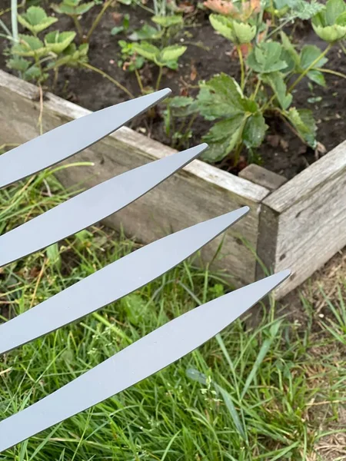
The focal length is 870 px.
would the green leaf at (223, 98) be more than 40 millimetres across Yes
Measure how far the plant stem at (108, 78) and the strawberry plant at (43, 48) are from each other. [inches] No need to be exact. The distance is about 8 inches.
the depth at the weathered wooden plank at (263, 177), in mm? The weathered wooden plank at (263, 177) sits about 1189 millimetres away.
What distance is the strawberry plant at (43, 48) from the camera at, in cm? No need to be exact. The depth is 129 centimetres.
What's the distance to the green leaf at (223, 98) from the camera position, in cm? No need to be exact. Around 122 centimetres.
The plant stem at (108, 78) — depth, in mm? I'd estimate 1476 millimetres.
